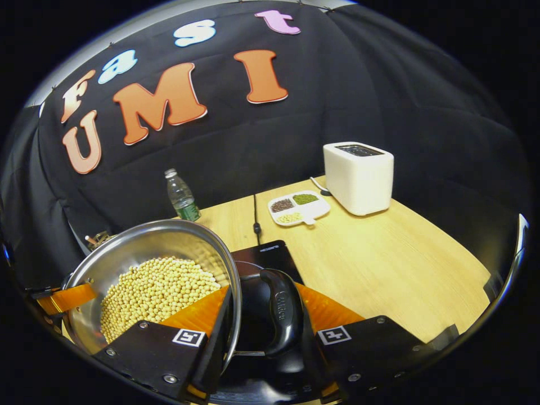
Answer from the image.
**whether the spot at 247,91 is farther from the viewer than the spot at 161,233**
yep

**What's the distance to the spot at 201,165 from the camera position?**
roughly 68.5 cm

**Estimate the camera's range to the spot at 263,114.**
roughly 63.7 cm

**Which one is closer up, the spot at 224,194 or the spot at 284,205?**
the spot at 284,205

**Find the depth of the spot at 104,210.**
roughly 65.0 cm

